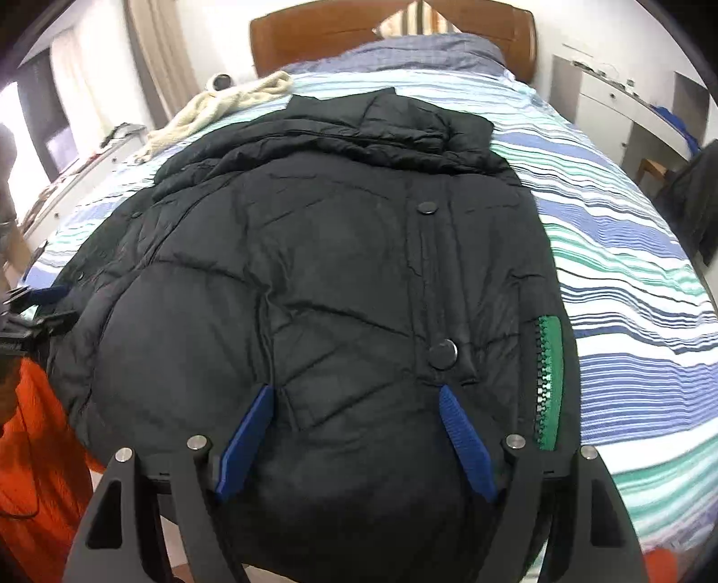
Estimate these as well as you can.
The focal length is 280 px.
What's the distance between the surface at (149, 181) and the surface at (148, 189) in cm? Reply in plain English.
Roughly 12.7 cm.
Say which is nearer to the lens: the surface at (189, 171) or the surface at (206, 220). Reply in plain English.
Going with the surface at (206, 220).
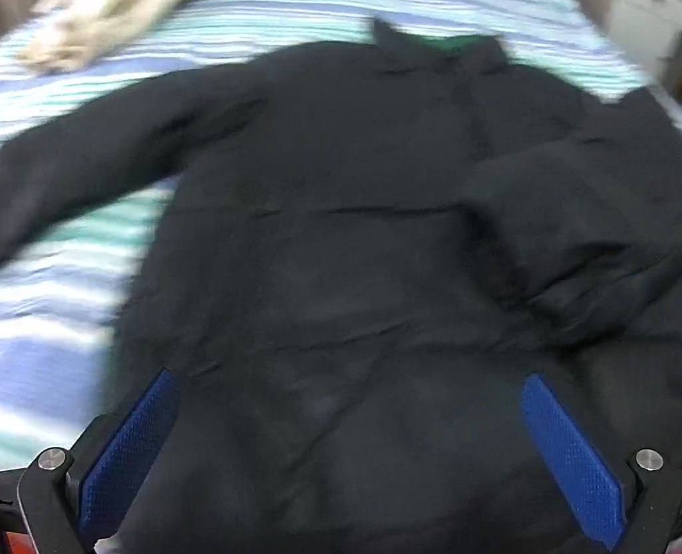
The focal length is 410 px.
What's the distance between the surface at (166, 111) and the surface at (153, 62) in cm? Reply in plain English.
Roughly 19.3 cm.
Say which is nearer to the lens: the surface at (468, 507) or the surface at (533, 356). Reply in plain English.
Going with the surface at (468, 507).
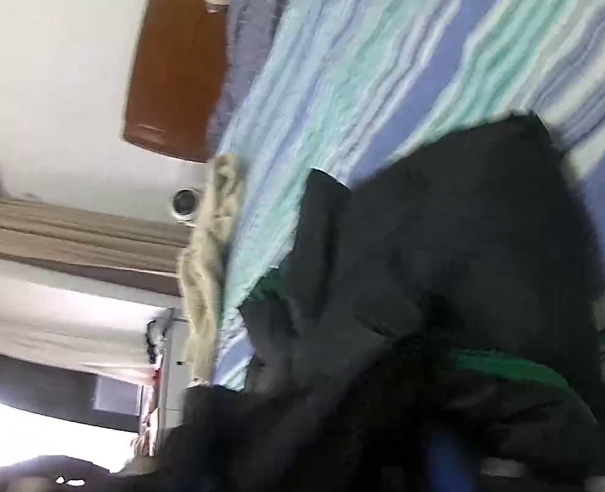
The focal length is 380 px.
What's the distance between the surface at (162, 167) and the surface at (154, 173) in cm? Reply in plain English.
Roughly 6.5 cm.
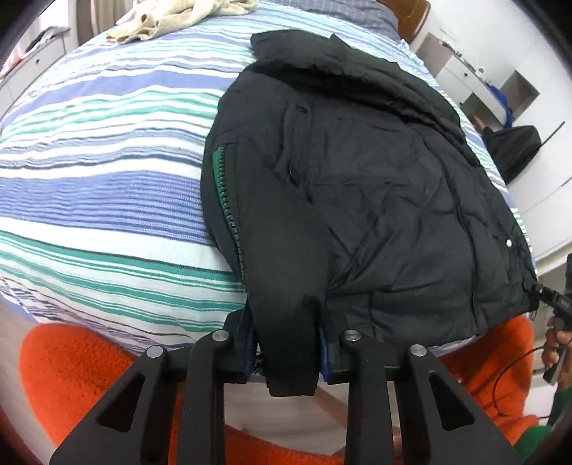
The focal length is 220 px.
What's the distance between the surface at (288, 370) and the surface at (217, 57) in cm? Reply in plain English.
Roughly 39.3 cm.
